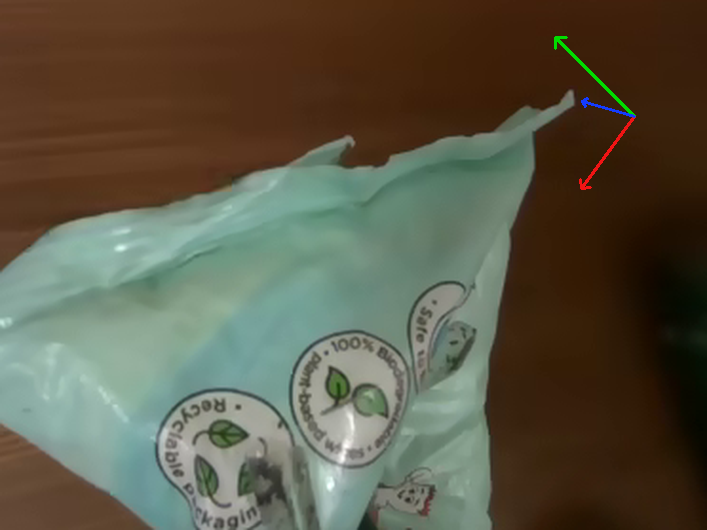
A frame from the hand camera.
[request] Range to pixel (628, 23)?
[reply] About 27.3 cm.
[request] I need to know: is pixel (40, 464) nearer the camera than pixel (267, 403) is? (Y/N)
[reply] N.
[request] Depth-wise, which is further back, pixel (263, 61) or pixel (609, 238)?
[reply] Pixel (609, 238).
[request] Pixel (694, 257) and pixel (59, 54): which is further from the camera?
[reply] Pixel (694, 257).
